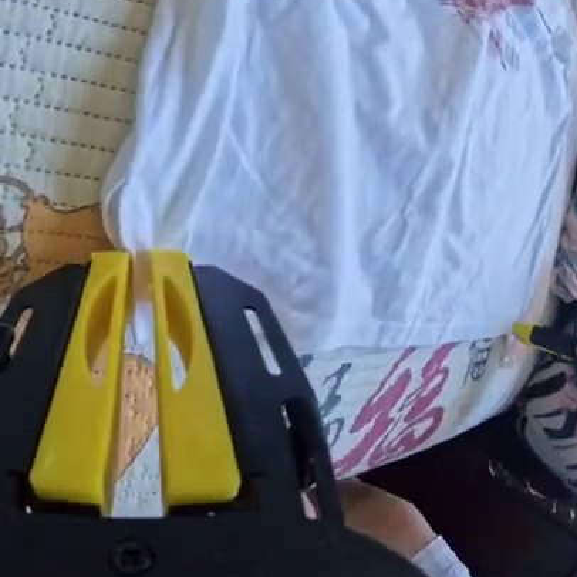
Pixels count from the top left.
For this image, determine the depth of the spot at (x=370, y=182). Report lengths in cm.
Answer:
22.7
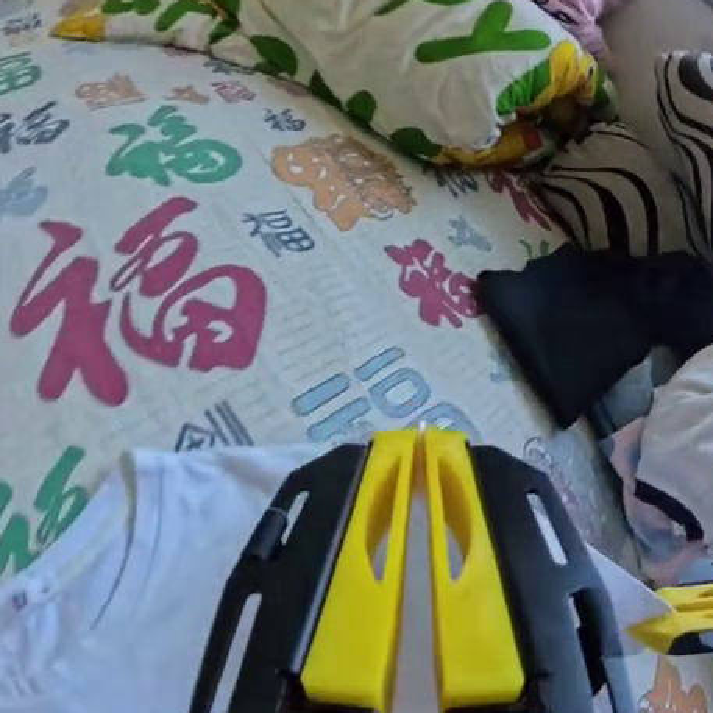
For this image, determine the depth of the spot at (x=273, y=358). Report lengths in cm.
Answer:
31.8
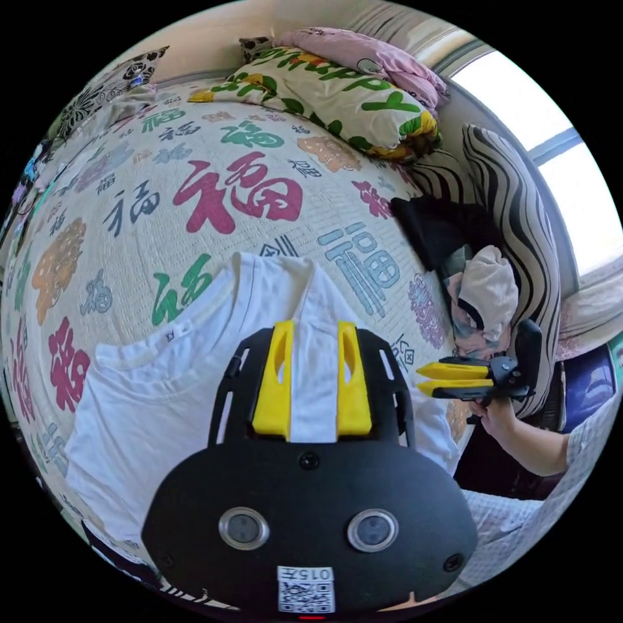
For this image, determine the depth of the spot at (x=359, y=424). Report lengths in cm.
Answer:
6.1
